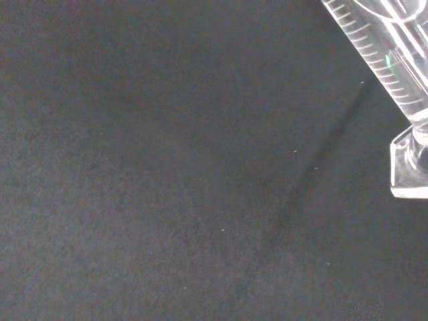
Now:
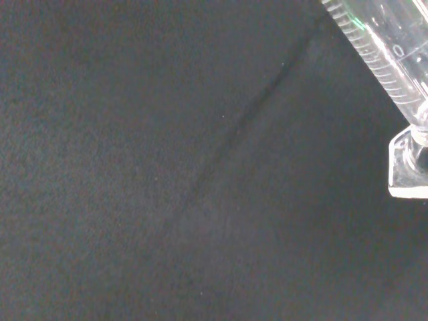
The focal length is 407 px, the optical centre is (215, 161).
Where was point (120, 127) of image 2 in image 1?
[178, 172]
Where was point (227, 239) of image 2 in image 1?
[318, 305]
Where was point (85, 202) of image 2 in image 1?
[145, 261]
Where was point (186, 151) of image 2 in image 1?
[254, 195]
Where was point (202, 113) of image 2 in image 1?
[268, 149]
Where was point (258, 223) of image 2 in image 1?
[357, 283]
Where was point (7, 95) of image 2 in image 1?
[61, 149]
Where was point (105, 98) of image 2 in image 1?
[159, 142]
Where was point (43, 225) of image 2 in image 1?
[102, 290]
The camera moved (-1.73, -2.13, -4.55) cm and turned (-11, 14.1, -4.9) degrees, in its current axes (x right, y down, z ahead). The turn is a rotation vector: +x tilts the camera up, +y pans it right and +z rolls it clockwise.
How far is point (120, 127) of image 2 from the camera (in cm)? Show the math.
Match in image 1: (178, 172)
Lens distortion: small
Without the rotation = (178, 172) rotated by (11, -14.1, 4.9) degrees = (74, 83)
Parallax in x = 74 - 120 = -46 px
Pixels from centre = 74 - 215 = -141 px
Depth = (focal length · move right - pixels from centre · move ahead) / parallax = (407 · (-1.73) - (-141) · (-4.55)) / (-46) = (-704.11 - 641.55) / (-46) = -1345.66 / (-46) = 29.3 cm
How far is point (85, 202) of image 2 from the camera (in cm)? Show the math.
Match in image 1: (145, 261)
Lens distortion: small
Without the rotation = (145, 261) rotated by (11, -14.1, 4.9) degrees = (33, 174)
Parallax in x = 33 - 85 = -52 px
Pixels from centre = 33 - 215 = -182 px
Depth = (focal length · move right - pixels from centre · move ahead) / parallax = (407 · (-1.73) - (-182) · (-4.55)) / (-52) = (-704.11 - 828.1) / (-52) = -1532.21 / (-52) = 29.5 cm
